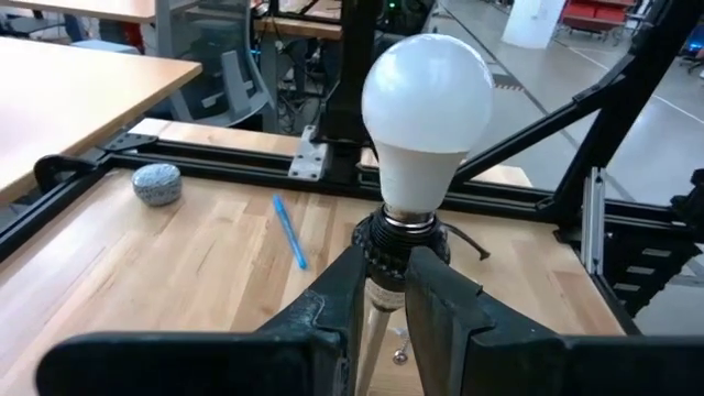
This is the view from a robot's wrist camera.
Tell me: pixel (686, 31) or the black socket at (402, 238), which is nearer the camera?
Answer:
the black socket at (402, 238)
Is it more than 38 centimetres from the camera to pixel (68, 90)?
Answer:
yes
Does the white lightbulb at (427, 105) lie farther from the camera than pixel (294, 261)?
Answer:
no
